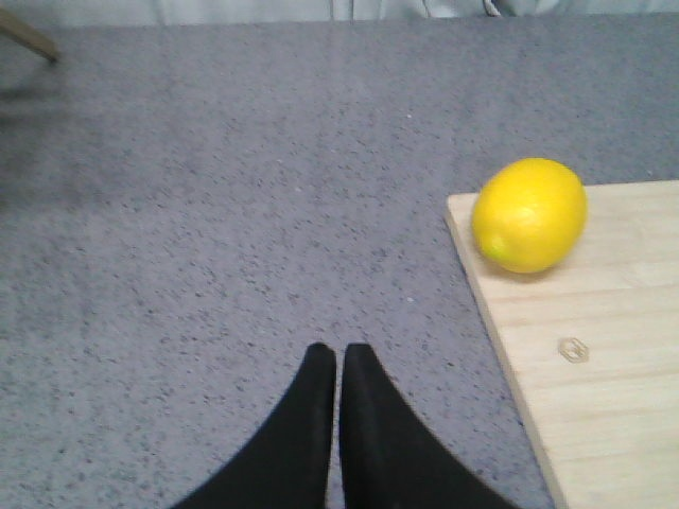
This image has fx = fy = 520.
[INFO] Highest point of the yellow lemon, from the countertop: 81 millimetres
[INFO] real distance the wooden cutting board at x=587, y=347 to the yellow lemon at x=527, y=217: 85 millimetres
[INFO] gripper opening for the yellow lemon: 64 millimetres
